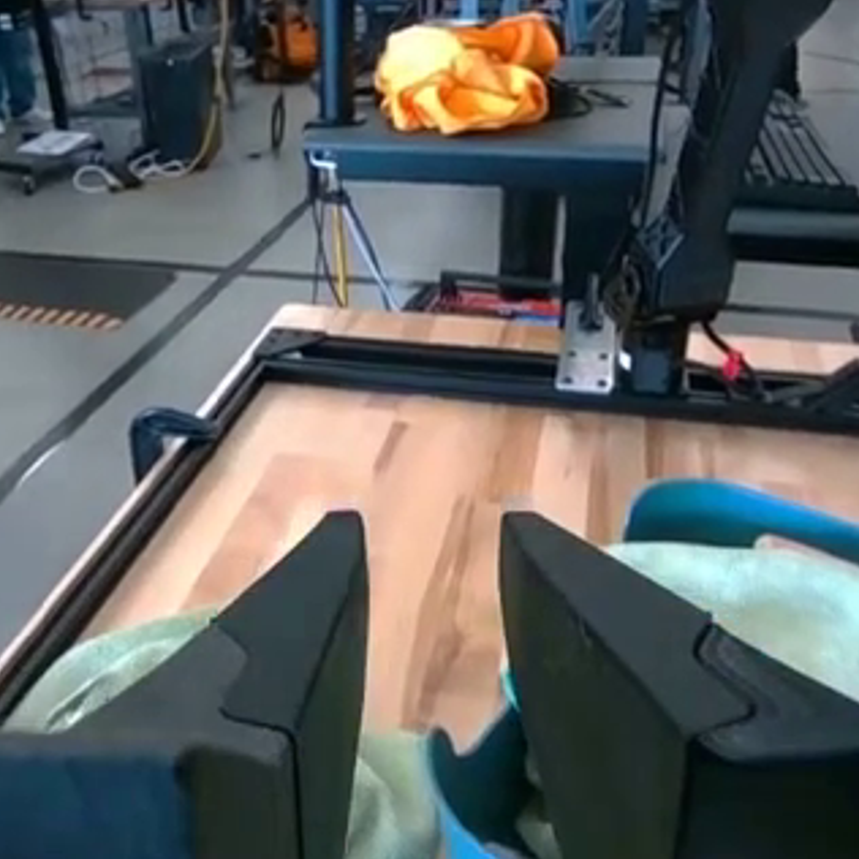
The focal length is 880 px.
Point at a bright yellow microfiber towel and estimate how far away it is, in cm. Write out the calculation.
Pixel: (460, 82)
Edges: (379, 87), (552, 67)
Size in pixels = √((552 - 379)² + (87 - 67)²) = 174 px
Actual size ≈ 24.1 cm
Depth = focal length × actual size / size in pixels = 880 × 24.1 / 174 = 121.9 cm
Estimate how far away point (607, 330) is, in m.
0.892
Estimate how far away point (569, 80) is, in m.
1.348
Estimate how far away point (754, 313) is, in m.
2.895
